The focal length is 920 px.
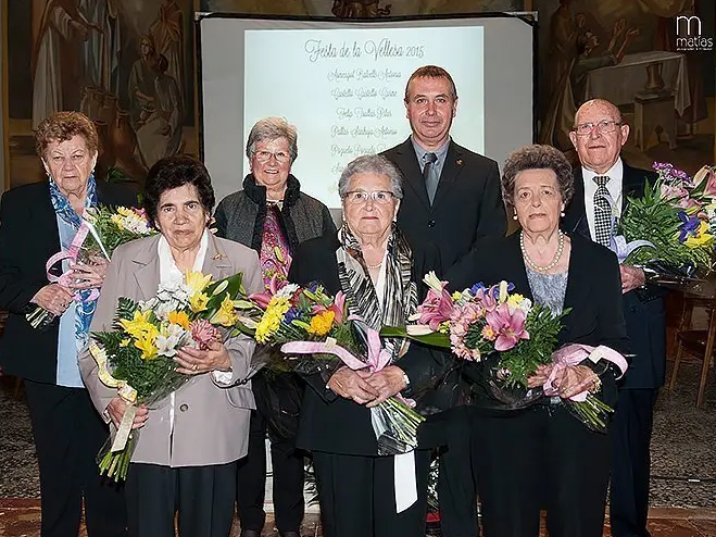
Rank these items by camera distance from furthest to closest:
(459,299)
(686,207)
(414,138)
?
(414,138) → (686,207) → (459,299)

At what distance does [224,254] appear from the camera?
3.04 meters

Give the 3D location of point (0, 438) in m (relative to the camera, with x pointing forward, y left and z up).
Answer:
(7.01, 2.73, -1.30)

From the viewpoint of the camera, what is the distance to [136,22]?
38.0 feet

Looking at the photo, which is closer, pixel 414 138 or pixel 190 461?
pixel 190 461

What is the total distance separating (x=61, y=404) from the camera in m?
3.47

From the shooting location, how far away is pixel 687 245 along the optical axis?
343cm

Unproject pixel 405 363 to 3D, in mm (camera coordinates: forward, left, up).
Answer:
(2813, -147, -292)

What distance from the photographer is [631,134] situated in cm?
1142

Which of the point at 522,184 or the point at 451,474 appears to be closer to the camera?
the point at 522,184

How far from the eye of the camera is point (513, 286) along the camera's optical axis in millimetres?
2741

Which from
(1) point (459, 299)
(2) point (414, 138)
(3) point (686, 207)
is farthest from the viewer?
(2) point (414, 138)

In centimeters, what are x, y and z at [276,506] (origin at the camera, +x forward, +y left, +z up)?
(411, 37, -107)

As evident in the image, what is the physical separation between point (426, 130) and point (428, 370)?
1513 mm

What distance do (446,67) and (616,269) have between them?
5977 millimetres

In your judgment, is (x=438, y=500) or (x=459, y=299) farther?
(x=438, y=500)

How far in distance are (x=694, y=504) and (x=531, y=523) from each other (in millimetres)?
2567

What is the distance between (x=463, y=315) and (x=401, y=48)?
6.56 metres

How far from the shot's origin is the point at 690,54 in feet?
36.4

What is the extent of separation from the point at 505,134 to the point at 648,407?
5.07m

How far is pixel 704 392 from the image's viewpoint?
28.7 ft

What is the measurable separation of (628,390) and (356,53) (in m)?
5.74

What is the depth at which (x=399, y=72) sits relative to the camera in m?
8.77
